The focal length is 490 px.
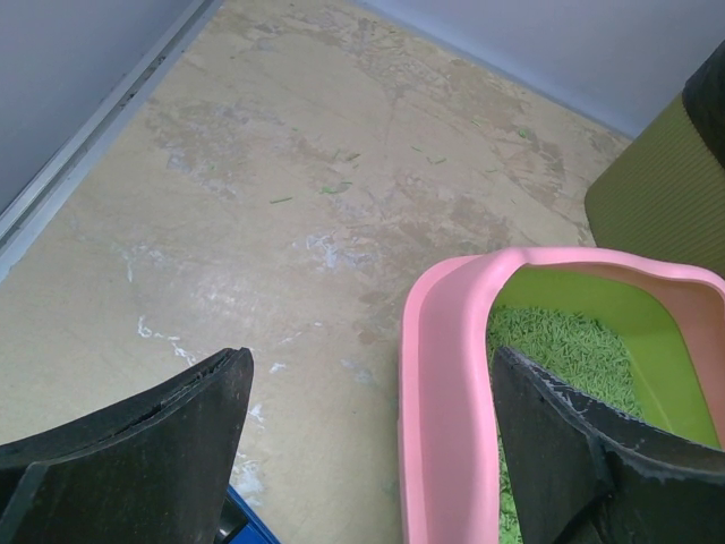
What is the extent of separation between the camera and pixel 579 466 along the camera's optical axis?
0.077 m

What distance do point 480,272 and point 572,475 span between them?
23.4cm

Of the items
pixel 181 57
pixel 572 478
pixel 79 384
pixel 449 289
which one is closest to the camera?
pixel 572 478

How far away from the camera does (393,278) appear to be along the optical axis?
0.463 meters

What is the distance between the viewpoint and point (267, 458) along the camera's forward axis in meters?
0.372

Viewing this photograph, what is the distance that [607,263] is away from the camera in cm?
34.4

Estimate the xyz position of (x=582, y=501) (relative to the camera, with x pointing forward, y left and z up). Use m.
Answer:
(0.076, -0.036, -0.037)

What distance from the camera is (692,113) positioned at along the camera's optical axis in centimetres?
40.9

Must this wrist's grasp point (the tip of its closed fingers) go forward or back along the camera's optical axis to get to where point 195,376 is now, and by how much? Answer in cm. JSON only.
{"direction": "back", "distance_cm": 3.4}

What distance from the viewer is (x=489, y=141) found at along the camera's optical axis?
57.2 cm

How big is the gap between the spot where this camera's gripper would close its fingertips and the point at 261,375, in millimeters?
268

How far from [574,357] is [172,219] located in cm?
38.6

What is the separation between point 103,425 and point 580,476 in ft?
0.268

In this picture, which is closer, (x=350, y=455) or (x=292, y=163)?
(x=350, y=455)

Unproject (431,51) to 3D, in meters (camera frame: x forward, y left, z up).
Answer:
(0.613, -0.088, 0.279)

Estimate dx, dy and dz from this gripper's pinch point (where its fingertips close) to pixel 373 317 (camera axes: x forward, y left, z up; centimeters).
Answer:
(29.3, -0.8, -1.5)

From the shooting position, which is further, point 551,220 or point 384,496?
point 551,220

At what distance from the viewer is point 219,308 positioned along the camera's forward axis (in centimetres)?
41.2

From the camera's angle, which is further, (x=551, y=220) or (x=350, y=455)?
(x=551, y=220)

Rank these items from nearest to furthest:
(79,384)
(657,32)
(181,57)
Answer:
(79,384) < (181,57) < (657,32)

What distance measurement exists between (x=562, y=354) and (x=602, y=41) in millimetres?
404

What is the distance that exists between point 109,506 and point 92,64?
0.507 metres

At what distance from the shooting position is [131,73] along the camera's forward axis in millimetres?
506

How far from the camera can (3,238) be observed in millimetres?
408

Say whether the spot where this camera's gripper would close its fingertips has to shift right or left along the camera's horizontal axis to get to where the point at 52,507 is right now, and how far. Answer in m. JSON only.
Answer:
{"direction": "left", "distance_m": 0.041}

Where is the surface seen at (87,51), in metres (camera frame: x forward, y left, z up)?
(0.461, 0.250, 0.201)

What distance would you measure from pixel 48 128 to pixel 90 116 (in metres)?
0.045
